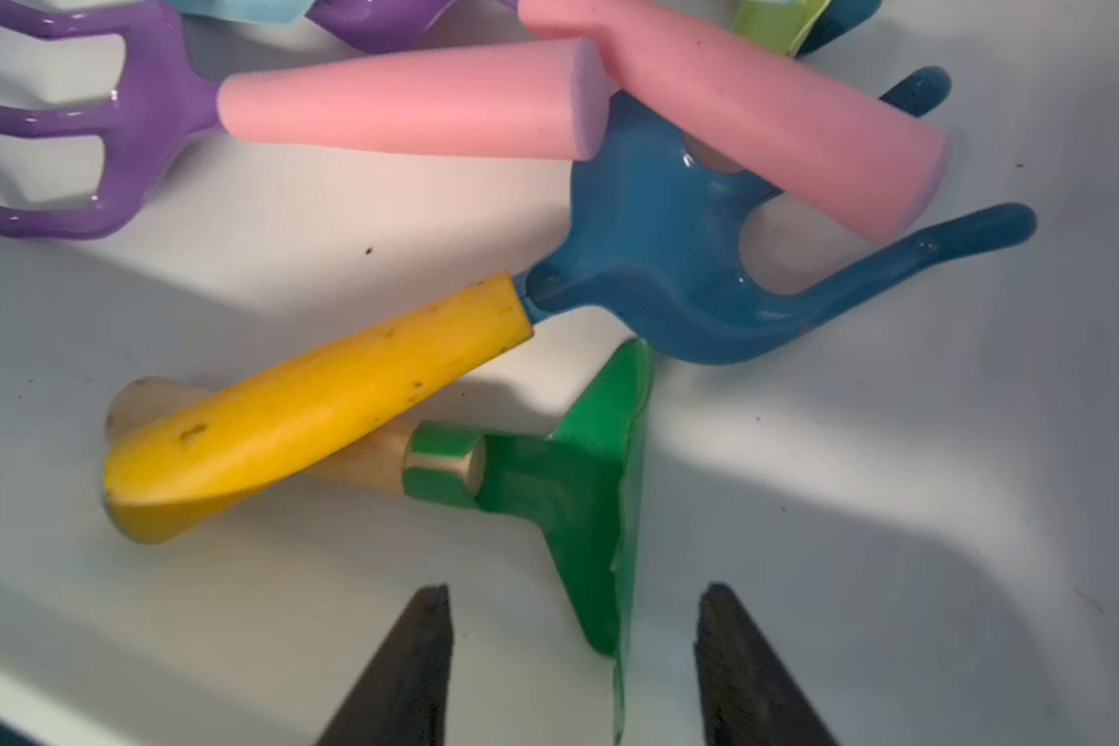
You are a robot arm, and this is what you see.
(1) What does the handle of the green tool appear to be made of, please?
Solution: Light-coloured wood
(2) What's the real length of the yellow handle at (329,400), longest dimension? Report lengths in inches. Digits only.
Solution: 3.7
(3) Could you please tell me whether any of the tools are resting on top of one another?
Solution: Yes, some of the tools overlap, with one lying across another.
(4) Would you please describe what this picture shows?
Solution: Several colourful small garden tools, including purple and blue forks and a green tool, lie in a white container, with two dark gripper fingers at the bottom edge.
